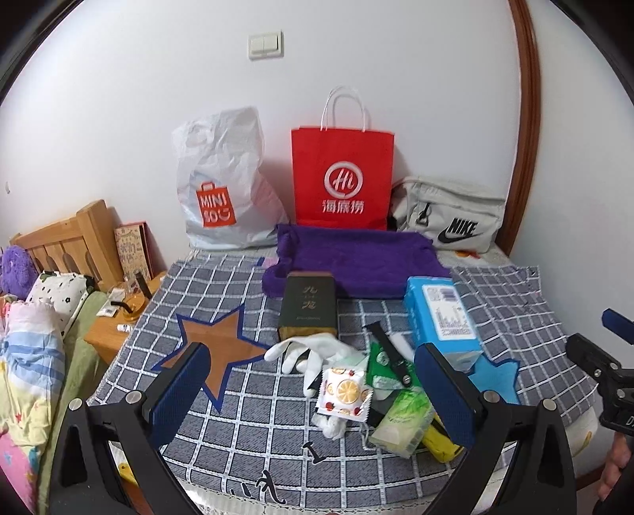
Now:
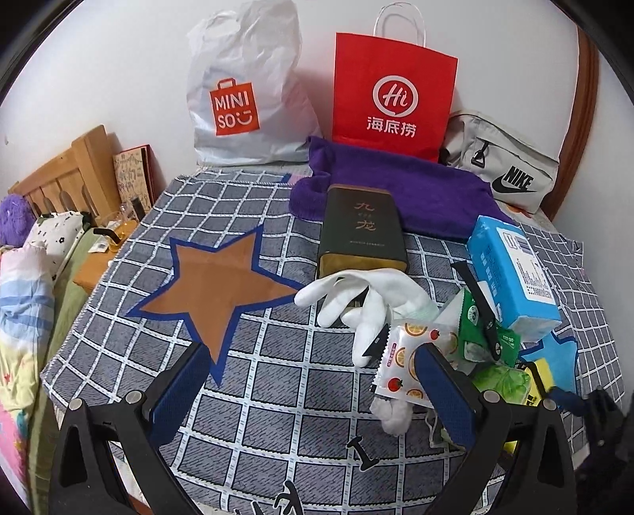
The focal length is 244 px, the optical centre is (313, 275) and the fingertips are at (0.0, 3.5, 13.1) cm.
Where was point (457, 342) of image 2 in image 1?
[366, 377]
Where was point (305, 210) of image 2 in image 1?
[273, 291]
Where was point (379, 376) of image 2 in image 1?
[318, 401]
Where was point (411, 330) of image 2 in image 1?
[336, 371]
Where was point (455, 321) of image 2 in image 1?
[366, 364]
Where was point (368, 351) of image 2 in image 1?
[311, 386]
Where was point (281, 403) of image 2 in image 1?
[259, 421]
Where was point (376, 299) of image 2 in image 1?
[314, 354]
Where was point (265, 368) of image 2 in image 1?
[248, 400]
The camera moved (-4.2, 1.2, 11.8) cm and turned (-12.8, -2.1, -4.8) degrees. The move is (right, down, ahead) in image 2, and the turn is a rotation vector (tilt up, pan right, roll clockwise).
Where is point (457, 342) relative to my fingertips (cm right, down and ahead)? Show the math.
Match in image 1: (366, 377)
Lens distortion: too large to triangulate
Depth ≈ 15.0 cm
Right of the camera ≈ 10.5 cm
Down from the camera ≈ 4.9 cm
From the fingertips = (right, down, depth) - fingertips = (10.5, 4.9, 15.0) - (0.0, 3.5, 13.1) = (10.5, 1.4, 1.9) cm
Between the fingers? no
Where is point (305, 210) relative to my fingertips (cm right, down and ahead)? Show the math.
Match in image 1: (273, 291)
Lens distortion: too large to triangulate
Depth ≈ 31.0 cm
Right of the camera = (x - centre x) * depth / focal length = (305 - 313) * 31.0 / 244 = -1.0 cm
Down from the camera = (y - centre y) * depth / focal length = (210 - 275) * 31.0 / 244 = -8.3 cm
From the fingertips = (right, down, depth) - fingertips = (-1.0, -8.3, 31.0) - (0.0, 3.5, 13.1) = (-1.0, -11.8, 17.9) cm
Between the fingers? no
